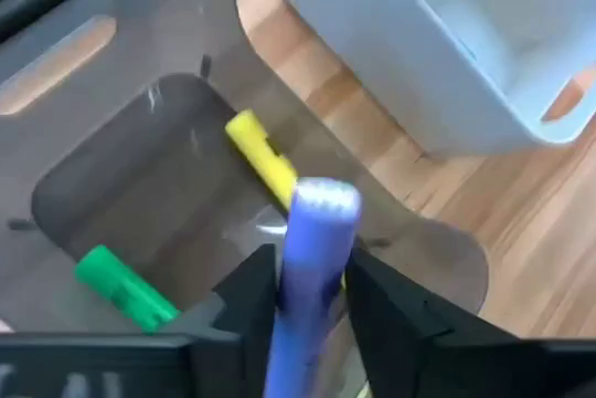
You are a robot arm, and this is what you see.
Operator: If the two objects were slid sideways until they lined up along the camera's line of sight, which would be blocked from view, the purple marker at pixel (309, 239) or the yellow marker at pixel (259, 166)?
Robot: The yellow marker.
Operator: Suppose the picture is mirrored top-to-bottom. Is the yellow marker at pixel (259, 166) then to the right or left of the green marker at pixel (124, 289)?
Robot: Right.
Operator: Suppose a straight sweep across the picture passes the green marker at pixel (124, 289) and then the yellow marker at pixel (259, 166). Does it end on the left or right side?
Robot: Right.
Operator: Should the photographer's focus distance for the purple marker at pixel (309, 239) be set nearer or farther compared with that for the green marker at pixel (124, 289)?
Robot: Nearer.
